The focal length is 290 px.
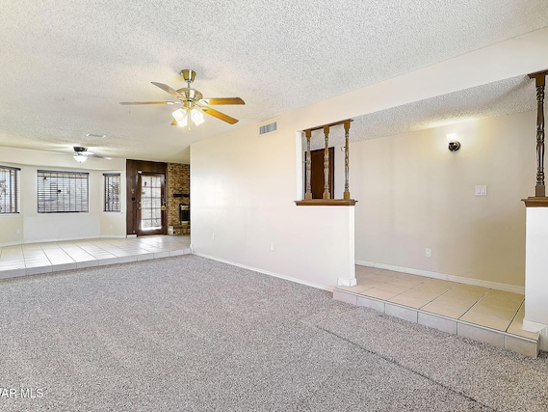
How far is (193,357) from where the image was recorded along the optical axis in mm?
2178

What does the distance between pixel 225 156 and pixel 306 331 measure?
12.6 feet

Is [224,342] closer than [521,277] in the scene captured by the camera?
Yes

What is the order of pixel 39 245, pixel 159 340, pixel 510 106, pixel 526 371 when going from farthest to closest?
pixel 39 245 > pixel 510 106 > pixel 159 340 > pixel 526 371

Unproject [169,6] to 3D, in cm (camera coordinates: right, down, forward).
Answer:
(-70, -135, 199)

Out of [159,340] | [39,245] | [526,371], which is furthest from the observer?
[39,245]

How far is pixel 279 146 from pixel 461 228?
109 inches

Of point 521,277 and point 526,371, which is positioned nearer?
point 526,371

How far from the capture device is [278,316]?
2.93 meters

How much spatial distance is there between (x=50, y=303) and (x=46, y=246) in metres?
4.74

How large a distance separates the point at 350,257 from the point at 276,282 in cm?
119

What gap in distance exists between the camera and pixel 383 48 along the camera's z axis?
250 cm

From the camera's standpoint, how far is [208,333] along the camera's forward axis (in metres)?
2.58

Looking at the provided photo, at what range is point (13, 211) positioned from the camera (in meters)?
7.37

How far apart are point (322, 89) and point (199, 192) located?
385 centimetres

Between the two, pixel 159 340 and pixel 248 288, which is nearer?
pixel 159 340

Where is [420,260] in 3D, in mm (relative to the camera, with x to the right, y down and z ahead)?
(2139, 800, 4135)

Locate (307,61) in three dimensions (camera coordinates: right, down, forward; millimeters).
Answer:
(327, -1379, 2750)

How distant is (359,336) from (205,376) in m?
1.31

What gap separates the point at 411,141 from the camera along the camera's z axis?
4.24 metres

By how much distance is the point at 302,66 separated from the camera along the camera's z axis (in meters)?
2.85

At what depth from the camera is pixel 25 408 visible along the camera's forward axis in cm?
166

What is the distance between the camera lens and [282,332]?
8.43ft
